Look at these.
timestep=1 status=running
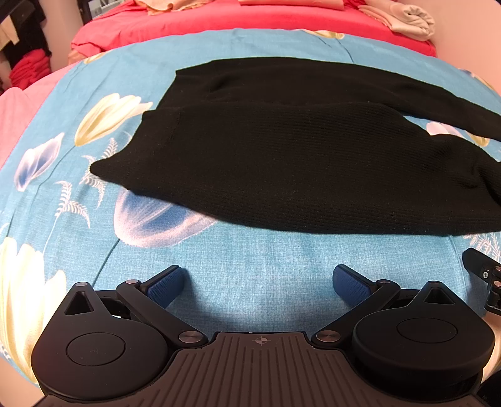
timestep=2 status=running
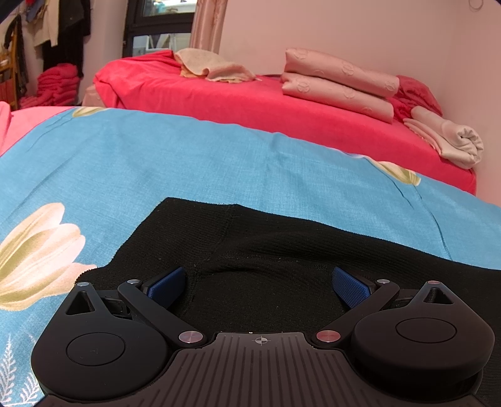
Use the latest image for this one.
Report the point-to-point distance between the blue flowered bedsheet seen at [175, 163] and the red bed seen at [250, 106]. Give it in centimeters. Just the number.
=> 51.3
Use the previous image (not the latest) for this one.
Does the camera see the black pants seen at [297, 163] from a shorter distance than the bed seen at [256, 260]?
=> no
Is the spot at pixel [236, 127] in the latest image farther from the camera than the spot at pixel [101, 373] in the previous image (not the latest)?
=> yes
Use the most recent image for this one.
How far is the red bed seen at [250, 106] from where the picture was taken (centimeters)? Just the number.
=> 67.1
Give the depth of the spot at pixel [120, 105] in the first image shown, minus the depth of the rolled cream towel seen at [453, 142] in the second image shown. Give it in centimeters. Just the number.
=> -35.4
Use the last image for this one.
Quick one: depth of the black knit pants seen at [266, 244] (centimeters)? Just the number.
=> 15.8
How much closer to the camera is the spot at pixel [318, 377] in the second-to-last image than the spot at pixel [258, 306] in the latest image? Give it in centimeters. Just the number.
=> 7.5
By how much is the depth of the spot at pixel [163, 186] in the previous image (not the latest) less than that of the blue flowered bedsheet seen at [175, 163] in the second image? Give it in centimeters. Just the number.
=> 7.7
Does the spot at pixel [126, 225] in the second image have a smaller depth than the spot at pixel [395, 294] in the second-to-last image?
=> no
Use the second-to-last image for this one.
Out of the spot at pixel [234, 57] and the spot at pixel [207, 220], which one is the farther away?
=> spot at pixel [234, 57]
